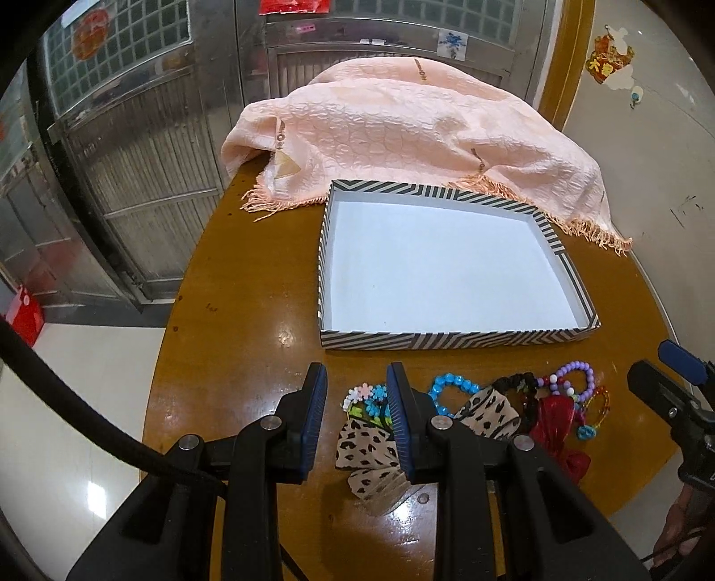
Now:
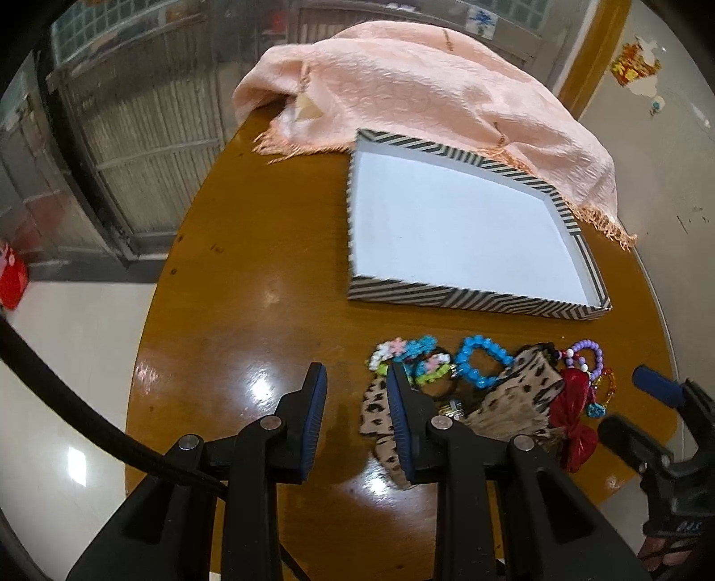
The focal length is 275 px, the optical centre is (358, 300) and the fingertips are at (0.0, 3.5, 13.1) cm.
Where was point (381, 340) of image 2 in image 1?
[351, 385]
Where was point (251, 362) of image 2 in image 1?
[244, 409]
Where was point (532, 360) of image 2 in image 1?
[486, 399]
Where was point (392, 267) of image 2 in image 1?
[363, 318]
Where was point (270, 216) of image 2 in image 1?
[257, 275]
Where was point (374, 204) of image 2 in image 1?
[351, 254]
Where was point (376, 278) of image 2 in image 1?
[340, 332]
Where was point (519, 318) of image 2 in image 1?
[497, 351]
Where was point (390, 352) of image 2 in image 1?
[359, 396]
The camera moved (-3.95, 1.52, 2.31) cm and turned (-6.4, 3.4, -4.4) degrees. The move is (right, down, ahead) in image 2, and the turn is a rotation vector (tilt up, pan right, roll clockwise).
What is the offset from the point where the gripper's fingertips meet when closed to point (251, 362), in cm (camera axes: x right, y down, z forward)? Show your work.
Same point in image 1: (244, 409)
Lens distortion: too large to triangulate
Estimated depth ≈ 19.2 cm
Right of the camera ≈ -8.0 cm
Down from the camera ≈ 4.7 cm
Offset = (right, down, depth) − fingertips = (-8.0, 4.7, 19.2) − (0.0, 3.5, 13.1) = (-8.0, 1.2, 6.1) cm
Is that point where the fingertips would close? no
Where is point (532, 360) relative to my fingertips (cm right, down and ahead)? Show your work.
Same point in image 1: (486, 399)
Lens distortion: too large to triangulate
Estimated depth ≈ 14.3 cm
Right of the camera ≈ 10.8 cm
Down from the camera ≈ 3.8 cm
Offset = (right, down, depth) − fingertips = (10.8, 3.8, 14.3) − (0.0, 3.5, 13.1) = (10.8, 0.3, 1.2) cm
Is that point where the fingertips would close? no
